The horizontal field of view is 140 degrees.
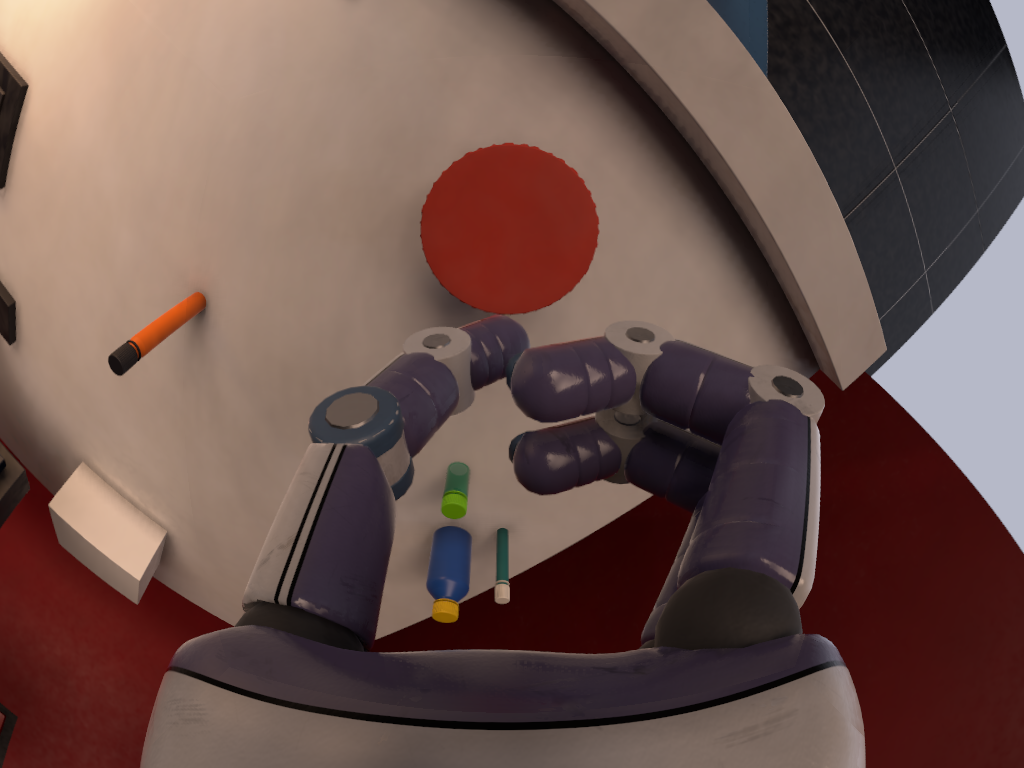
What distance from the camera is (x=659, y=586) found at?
1.554m

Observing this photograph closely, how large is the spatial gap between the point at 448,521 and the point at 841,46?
1965mm

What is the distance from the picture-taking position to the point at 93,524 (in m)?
0.472

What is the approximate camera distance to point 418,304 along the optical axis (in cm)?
37.8

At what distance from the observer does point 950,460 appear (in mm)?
844

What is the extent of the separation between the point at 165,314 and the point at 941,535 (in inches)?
72.46

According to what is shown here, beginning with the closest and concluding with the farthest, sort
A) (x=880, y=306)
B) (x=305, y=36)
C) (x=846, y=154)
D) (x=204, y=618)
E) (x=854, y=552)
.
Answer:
(x=305, y=36)
(x=854, y=552)
(x=846, y=154)
(x=880, y=306)
(x=204, y=618)

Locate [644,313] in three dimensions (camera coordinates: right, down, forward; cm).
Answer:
(12.7, -6.8, 38.5)

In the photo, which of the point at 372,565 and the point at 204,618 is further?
the point at 204,618

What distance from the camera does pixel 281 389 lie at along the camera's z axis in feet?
1.400

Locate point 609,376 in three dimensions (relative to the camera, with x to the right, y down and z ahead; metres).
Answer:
(0.020, -0.002, 0.083)

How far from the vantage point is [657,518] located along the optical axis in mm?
1804

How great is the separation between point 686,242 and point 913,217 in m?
1.944

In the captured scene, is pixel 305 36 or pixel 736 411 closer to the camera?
pixel 736 411

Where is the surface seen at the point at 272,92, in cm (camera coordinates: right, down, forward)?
(-21.0, -25.5, 26.1)

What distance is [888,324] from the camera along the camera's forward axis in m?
1.450

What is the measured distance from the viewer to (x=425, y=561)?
1.964 feet

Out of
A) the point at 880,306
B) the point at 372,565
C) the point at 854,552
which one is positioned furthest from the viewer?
the point at 880,306

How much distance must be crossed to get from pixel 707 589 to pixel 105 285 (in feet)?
2.073

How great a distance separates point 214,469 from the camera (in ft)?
1.641

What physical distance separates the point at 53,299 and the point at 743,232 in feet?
2.938

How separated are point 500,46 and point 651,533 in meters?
1.909

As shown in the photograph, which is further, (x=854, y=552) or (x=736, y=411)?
(x=854, y=552)
